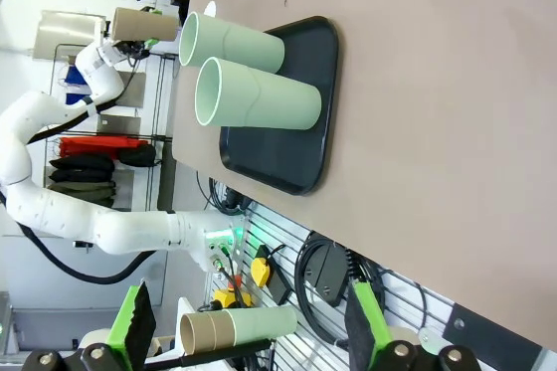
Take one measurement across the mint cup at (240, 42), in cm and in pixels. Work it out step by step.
Physical size ≈ 17.1 cm
Endpoints: (181, 38), (284, 46)
Size in pixels = √((284 − 181)² + (46 − 38)²) = 103 px
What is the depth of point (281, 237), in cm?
82.7
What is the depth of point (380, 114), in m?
0.390
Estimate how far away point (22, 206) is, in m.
0.797
